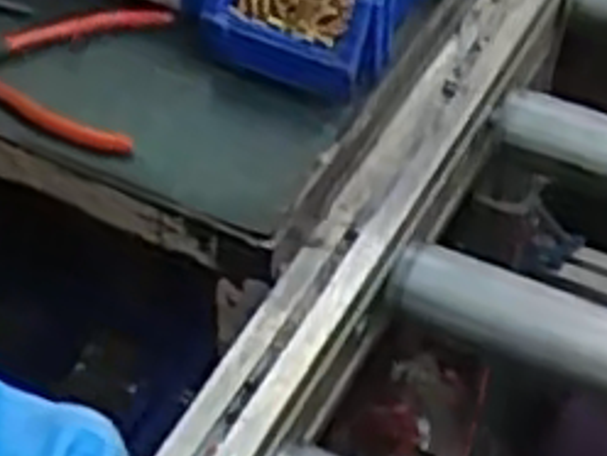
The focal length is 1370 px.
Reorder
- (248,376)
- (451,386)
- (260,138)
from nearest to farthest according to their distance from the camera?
(248,376)
(260,138)
(451,386)

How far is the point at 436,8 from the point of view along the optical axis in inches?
34.77

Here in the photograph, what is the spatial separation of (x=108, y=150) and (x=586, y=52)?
379mm

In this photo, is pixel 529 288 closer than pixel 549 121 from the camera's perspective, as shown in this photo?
Yes

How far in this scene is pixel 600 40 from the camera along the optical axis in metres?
0.97

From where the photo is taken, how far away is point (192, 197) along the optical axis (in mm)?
744

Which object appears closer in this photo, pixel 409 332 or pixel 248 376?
pixel 248 376

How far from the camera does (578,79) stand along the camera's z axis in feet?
3.20

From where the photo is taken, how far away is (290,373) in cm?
70.7

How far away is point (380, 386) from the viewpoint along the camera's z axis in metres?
1.15

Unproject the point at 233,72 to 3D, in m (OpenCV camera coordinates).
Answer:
(-0.042, -0.093, 0.820)

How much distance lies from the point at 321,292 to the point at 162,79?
0.18m

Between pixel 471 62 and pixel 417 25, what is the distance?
4.2cm

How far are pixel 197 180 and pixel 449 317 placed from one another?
0.521ft

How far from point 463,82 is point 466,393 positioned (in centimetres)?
36.6

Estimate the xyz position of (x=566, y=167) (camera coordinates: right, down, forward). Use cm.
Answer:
(16.6, -3.8, 85.9)

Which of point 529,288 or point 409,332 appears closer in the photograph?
point 529,288

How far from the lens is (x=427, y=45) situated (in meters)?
0.87

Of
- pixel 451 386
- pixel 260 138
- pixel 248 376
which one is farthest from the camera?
pixel 451 386

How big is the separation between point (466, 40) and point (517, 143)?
0.08 meters

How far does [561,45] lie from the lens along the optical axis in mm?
973

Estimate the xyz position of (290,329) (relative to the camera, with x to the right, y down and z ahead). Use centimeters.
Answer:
(-0.7, 5.3, 72.7)

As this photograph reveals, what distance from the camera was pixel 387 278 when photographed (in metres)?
0.78
